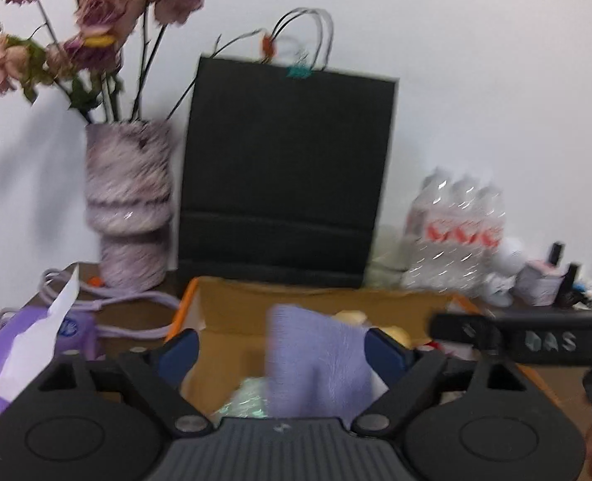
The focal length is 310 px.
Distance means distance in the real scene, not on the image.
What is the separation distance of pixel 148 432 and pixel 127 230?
369 mm

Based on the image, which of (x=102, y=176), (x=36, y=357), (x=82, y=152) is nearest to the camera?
(x=36, y=357)

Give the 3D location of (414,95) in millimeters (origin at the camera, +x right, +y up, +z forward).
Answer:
(202, 247, 459)

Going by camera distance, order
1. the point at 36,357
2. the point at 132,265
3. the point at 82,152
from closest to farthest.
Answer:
the point at 36,357 → the point at 132,265 → the point at 82,152

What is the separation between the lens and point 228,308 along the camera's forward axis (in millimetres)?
345

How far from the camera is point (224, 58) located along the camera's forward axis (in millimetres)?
330

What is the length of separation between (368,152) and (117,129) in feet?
1.019

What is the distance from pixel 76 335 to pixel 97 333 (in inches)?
1.43

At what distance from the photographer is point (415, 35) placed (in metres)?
0.421

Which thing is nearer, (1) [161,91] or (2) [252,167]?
(2) [252,167]

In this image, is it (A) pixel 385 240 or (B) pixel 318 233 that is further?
(A) pixel 385 240

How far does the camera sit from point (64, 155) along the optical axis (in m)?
0.431

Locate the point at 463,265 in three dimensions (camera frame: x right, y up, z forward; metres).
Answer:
(0.315, -0.044, 0.524)

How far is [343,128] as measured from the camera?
1.196ft

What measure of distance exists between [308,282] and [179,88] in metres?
0.356

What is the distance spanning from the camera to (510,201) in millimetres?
538

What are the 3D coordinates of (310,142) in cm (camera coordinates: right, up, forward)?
(1.9, 12.0, 36.9)

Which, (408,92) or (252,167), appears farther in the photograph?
(408,92)

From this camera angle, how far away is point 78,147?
1.411 ft

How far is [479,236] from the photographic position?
495mm

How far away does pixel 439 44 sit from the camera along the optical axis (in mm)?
428

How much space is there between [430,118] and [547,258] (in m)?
0.492

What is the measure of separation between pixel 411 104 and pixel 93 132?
1.576 ft
